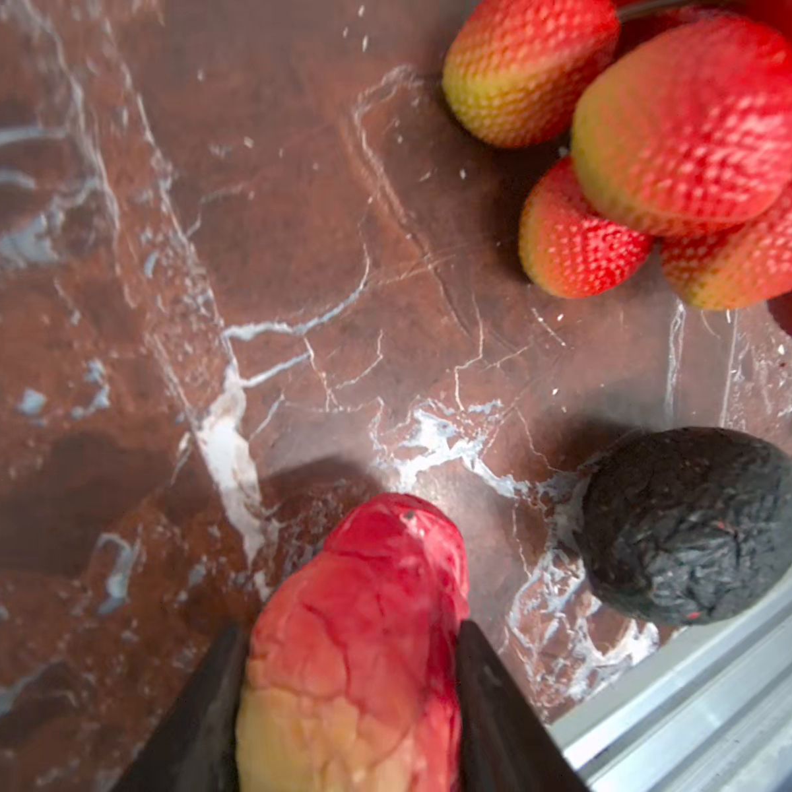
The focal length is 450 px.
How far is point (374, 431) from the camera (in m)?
0.124
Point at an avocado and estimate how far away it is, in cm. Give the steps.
Pixel: (695, 499)
Edges: (689, 623), (701, 427)
Size in the image = √((701 - 689)² + (623 - 427)²) = 196 px
True size ≈ 5.4 cm
Distance = focal length · true size / size in the image = 450 · 5.4 / 196 = 12.4 cm
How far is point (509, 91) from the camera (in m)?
0.108
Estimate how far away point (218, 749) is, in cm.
7.1
